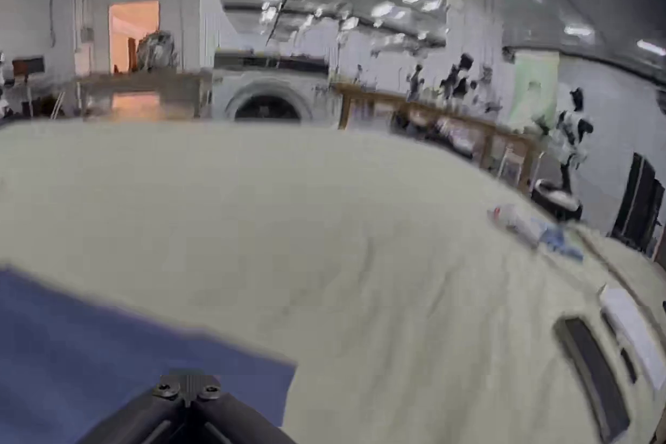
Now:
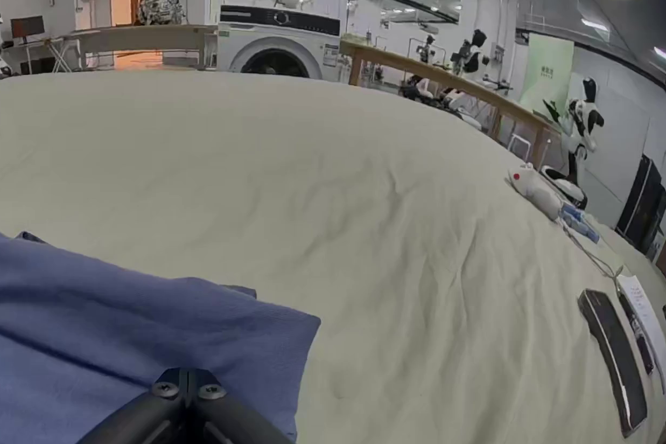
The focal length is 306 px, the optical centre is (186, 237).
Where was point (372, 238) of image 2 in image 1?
[347, 292]
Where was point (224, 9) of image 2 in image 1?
[218, 55]
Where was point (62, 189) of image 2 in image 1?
[78, 253]
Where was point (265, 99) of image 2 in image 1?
[257, 152]
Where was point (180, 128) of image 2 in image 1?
[179, 190]
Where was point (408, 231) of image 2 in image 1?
[381, 282]
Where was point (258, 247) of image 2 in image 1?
[247, 307]
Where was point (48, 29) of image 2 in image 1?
[48, 69]
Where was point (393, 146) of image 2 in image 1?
[376, 195]
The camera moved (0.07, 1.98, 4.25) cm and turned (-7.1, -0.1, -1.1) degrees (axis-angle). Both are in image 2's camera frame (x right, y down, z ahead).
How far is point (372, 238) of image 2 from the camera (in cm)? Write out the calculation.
Same point in image 1: (347, 292)
Lens distortion: too large to triangulate
Depth ~ 20.2 cm
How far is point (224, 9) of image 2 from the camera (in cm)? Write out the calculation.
Same point in image 1: (218, 55)
Lens distortion: too large to triangulate
Depth ~ 117.1 cm
